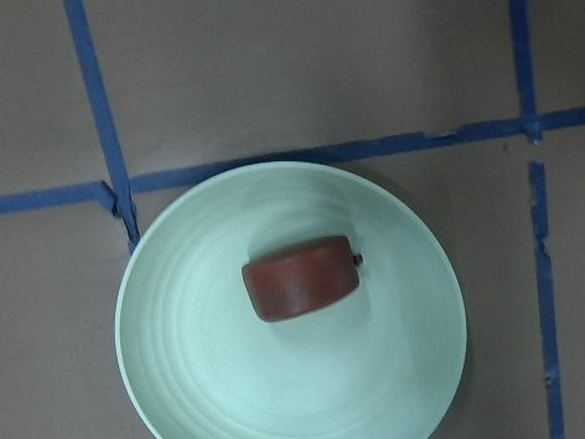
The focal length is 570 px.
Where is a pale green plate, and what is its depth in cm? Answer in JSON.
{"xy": [310, 404], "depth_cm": 36.2}
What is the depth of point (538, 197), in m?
0.342
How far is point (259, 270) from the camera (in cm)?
30.3
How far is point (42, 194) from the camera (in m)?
0.322
